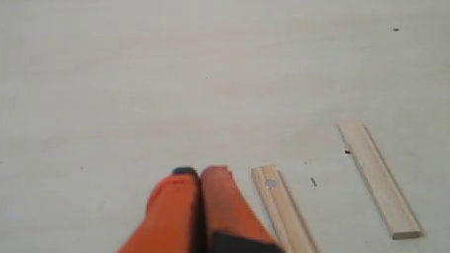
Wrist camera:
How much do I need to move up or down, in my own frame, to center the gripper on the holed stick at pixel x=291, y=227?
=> Down by 5.2 inches.
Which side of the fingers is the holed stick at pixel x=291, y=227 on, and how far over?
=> Right by 2.4 inches.
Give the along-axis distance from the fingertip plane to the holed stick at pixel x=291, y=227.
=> 6.3 inches.
